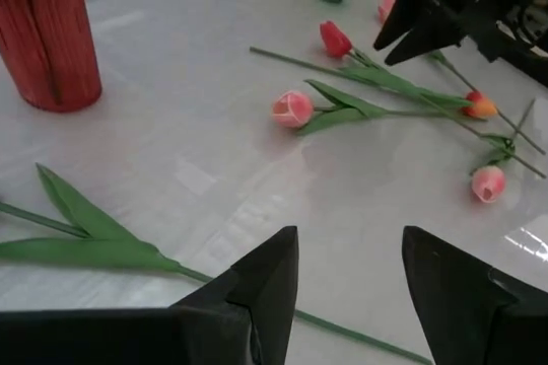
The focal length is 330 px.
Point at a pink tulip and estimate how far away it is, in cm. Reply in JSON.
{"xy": [293, 105], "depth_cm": 28.1}
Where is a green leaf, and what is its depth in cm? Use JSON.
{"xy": [111, 253], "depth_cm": 19.4}
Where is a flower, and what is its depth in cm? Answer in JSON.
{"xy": [339, 46], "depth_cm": 40.3}
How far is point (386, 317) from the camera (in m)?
0.241
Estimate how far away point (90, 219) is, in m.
0.201
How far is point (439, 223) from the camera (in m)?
0.315
